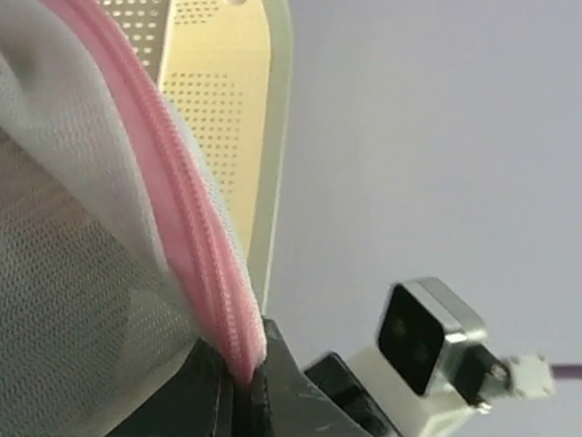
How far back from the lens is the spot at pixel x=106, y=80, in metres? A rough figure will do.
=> Approx. 0.12 metres
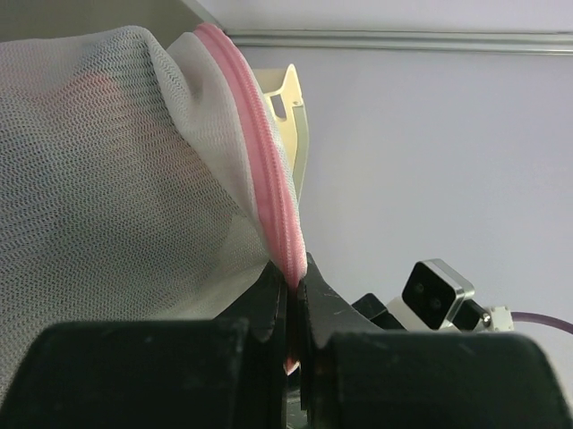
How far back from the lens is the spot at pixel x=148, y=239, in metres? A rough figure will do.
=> Approx. 0.14 metres
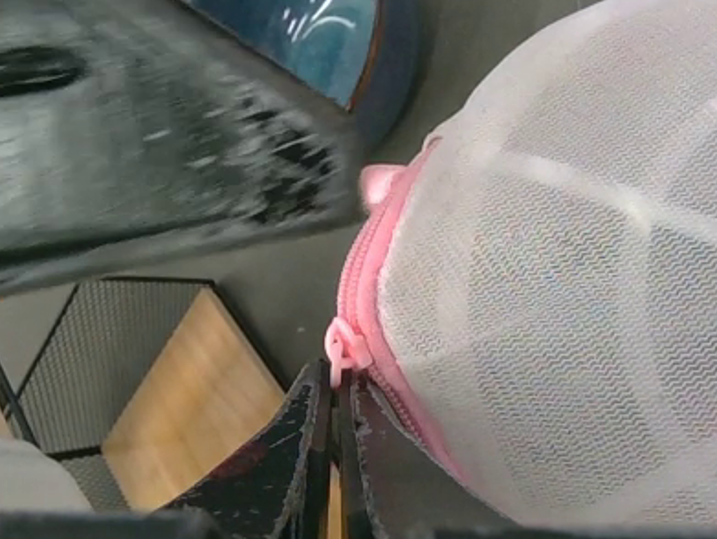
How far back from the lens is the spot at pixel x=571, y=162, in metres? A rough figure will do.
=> Approx. 0.13 metres
